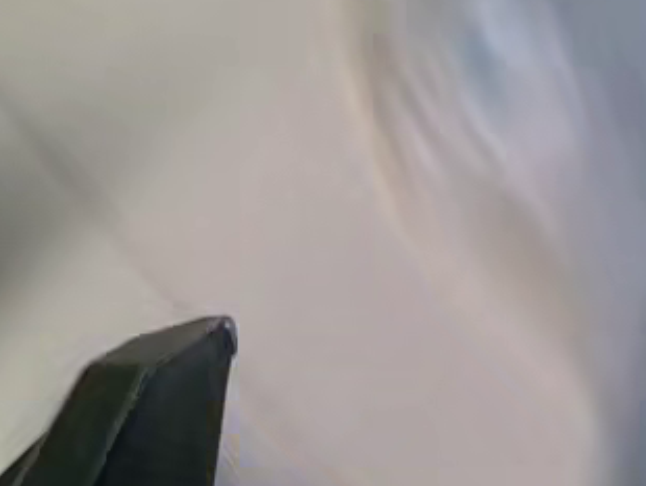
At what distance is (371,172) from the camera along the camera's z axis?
0.390 m

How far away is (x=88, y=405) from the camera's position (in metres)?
0.072

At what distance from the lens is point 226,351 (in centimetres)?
10.3

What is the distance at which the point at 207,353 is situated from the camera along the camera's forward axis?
0.094 metres

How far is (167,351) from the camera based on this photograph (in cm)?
8.3
